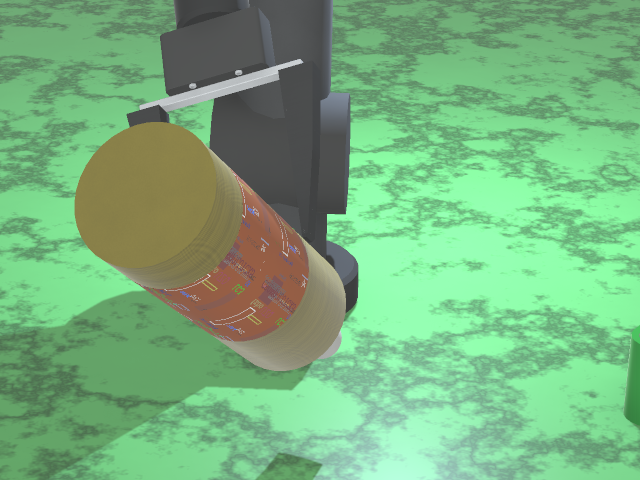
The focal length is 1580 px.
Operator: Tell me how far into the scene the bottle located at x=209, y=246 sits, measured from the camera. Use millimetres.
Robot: Looks like 888mm.
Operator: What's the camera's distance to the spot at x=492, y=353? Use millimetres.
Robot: Roughly 1292mm.
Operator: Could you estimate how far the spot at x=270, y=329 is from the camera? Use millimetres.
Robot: 1006mm or so.
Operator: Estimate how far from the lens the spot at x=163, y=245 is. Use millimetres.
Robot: Somewhere near 877mm.
